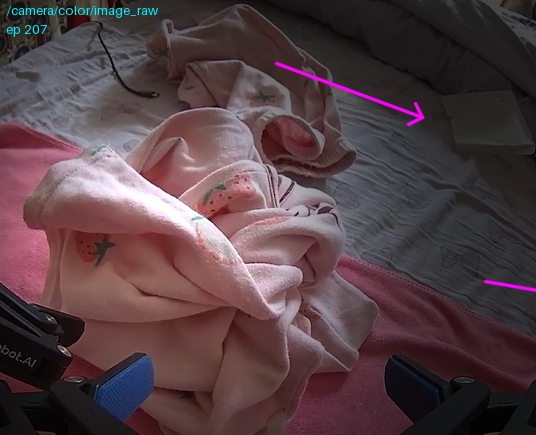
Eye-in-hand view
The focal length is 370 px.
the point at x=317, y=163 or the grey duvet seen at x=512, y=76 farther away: The grey duvet seen at x=512, y=76.
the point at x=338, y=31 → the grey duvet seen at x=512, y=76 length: 34.6 centimeters.
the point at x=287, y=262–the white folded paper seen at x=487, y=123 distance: 48.9 centimeters.
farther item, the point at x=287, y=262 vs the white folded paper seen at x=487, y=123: The white folded paper seen at x=487, y=123.
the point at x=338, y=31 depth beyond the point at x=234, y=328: 47.3 centimeters.
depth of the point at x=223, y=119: 25.6 centimeters.
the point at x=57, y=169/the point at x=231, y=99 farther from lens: The point at x=231, y=99.
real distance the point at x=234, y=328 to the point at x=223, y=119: 14.3 centimeters.
